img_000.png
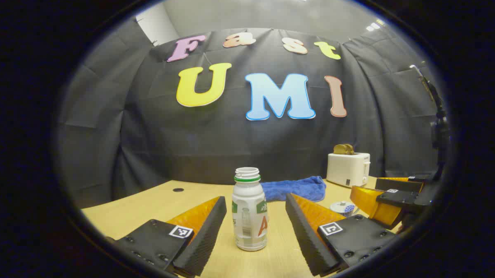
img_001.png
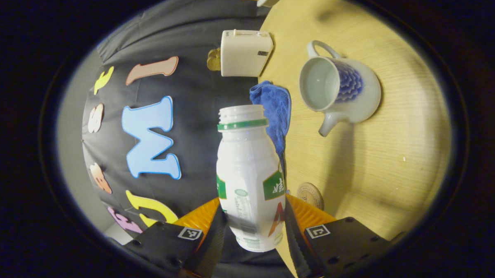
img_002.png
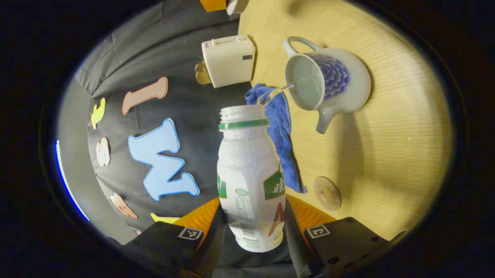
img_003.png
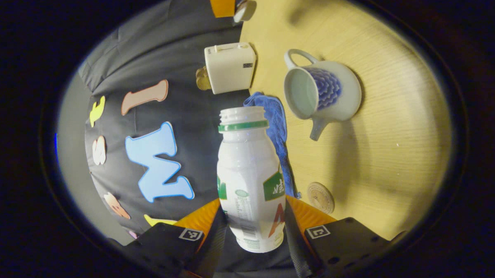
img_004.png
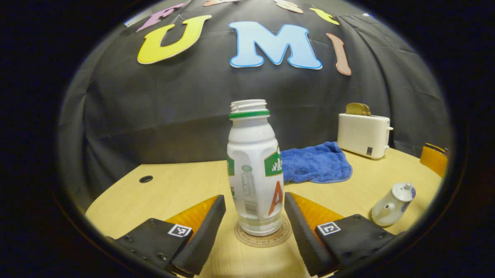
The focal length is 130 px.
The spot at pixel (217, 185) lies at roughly 31.6 centimeters from the camera.
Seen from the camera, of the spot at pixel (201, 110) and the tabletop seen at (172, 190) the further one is the spot at pixel (201, 110).
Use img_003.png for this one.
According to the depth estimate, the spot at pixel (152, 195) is 45.0 centimeters from the camera.
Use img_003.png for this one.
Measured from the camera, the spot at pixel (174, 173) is 48.4 centimeters away.
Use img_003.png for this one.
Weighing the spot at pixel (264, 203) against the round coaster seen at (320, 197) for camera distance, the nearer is the spot at pixel (264, 203).
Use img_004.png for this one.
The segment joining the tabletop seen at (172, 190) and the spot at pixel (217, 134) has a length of 25.1 centimeters.
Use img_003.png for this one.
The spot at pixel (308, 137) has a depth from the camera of 26.0 centimeters.
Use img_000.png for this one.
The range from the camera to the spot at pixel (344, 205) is 21.0 centimeters.
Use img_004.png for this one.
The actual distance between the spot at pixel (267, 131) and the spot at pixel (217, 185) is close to 26.8 centimeters.
